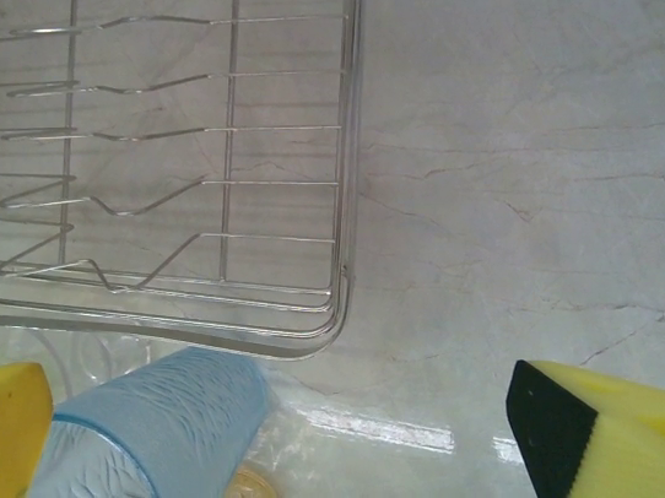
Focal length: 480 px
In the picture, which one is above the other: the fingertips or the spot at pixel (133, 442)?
the fingertips

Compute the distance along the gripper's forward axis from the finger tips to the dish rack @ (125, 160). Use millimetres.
232 millimetres

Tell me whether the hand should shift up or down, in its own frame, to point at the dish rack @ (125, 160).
down

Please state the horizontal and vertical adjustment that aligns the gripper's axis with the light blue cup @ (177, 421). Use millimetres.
left: 39 millimetres, down: 88 millimetres

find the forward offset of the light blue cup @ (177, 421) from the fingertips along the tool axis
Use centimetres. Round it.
6 centimetres

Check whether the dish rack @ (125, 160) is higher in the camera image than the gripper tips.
yes

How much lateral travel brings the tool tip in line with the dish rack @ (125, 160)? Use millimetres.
left: 99 millimetres

